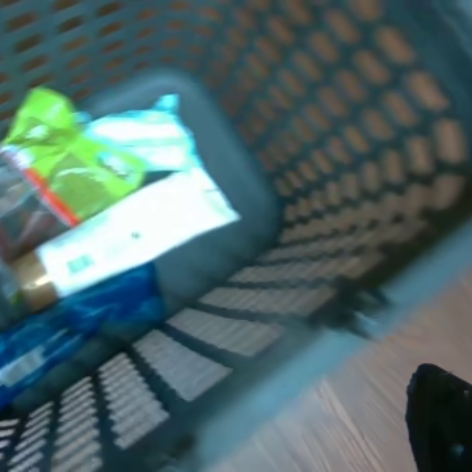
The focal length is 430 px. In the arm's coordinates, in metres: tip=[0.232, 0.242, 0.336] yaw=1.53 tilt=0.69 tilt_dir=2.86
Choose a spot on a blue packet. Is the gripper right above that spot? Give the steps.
Blue packet: pixel (1, 366)
Spot straight below the gripper: (111, 342)
Error right in the image ~ -0.090 m
Error up in the image ~ -0.020 m
Image right, in the arm's axes = (cos(yaw), sin(yaw)) = (cos(1.53), sin(1.53)) = (0.041, 0.999)
Image up, in the arm's axes = (-sin(yaw), cos(yaw)) = (-0.999, 0.041)
Move = error right * image right + error up * image up = -0.090 * (0.041, 0.999) + (-0.020) * (-0.999, 0.041) = (0.016, -0.091) m
New position = tip + move = (0.232, 0.242) + (0.016, -0.091) = (0.248, 0.151) m
Distance to move = sqrt(0.016**2 + (-0.091)**2) = 0.092 m
Lined up (within 0.02 m)? 0.092 >= 0.02, so no
